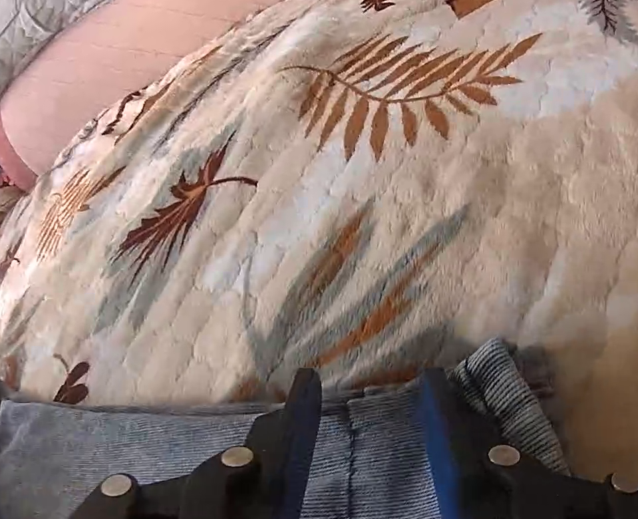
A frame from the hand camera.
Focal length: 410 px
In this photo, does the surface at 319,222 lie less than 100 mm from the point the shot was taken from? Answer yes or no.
no
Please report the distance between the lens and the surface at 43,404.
~220 mm
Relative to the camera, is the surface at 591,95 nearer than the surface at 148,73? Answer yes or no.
yes
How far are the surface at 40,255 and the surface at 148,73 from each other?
~323 mm
